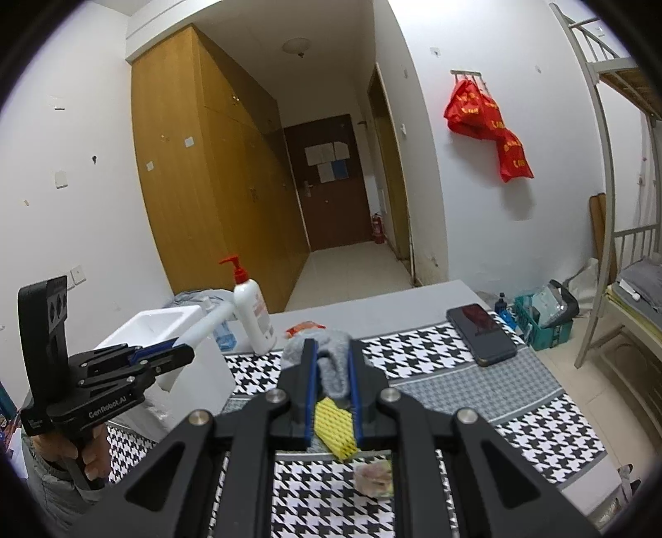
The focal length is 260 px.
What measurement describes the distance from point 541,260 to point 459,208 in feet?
2.478

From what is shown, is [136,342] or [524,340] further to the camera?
[524,340]

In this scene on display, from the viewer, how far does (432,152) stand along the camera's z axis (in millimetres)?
1147

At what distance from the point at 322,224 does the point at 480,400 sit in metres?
3.779

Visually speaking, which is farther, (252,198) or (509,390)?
(252,198)

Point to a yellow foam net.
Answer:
(333, 426)

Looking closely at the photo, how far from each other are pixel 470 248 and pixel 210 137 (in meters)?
1.721

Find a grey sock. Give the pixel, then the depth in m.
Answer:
(331,360), 0.112 m

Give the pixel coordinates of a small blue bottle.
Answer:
(223, 331)

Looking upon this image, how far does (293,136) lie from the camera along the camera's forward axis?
336.4 centimetres

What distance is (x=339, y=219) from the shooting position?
383.8 cm

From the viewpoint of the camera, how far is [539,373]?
0.849 ft

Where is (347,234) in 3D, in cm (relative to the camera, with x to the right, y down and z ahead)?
(24.2, -74.3, 391.7)

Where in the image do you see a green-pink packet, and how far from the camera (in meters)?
[375,476], 0.191 meters

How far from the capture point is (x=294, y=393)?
0.262ft

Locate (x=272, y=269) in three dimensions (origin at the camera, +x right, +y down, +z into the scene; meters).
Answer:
(-0.530, -0.111, 2.227)

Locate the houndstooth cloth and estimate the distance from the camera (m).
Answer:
(455, 351), 0.365 m

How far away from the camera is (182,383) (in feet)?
0.906

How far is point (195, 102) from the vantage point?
1.094 m

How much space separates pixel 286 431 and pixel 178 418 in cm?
29.4

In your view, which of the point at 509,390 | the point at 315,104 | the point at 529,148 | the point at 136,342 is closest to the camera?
the point at 509,390

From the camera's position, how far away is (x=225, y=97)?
4.829ft
